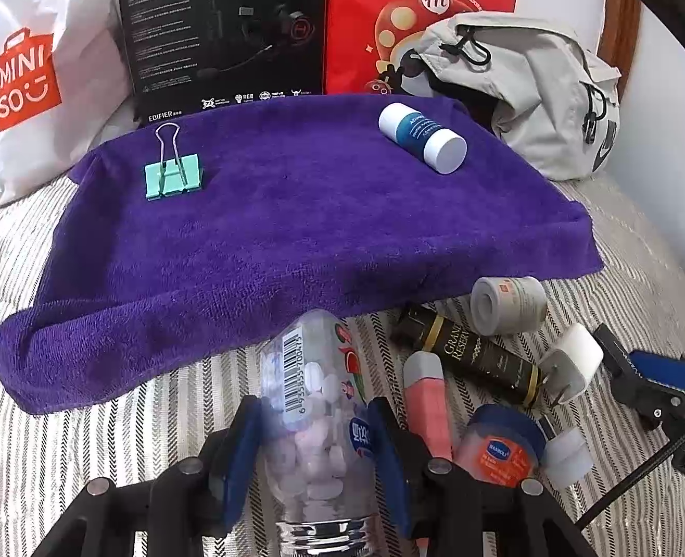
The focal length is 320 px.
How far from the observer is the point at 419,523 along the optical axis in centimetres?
5.7

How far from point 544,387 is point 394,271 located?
99 millimetres

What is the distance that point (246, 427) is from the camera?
0.288ft

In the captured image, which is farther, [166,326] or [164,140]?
[164,140]

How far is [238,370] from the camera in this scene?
0.128 meters

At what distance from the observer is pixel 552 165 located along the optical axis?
0.276 meters

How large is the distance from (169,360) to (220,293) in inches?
1.62

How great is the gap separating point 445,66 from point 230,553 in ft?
1.275

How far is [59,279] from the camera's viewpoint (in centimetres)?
11.4

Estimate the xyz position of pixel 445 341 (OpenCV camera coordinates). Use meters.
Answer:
(0.046, 0.027, 0.134)

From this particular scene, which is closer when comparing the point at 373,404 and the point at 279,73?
the point at 373,404

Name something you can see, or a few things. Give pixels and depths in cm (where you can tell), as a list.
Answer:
- slick clear candy bottle (319, 431)
- striped bed (59, 457): 8.5 cm

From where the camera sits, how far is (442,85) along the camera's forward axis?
0.993ft

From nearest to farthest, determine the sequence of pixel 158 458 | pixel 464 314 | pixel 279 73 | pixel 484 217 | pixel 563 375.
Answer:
pixel 158 458, pixel 563 375, pixel 464 314, pixel 484 217, pixel 279 73

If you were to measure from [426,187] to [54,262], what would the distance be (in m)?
0.241

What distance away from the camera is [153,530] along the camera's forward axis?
0.042 meters

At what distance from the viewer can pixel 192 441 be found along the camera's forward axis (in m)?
0.105

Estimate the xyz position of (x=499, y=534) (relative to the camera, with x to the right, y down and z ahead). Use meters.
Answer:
(0.045, 0.065, 0.057)
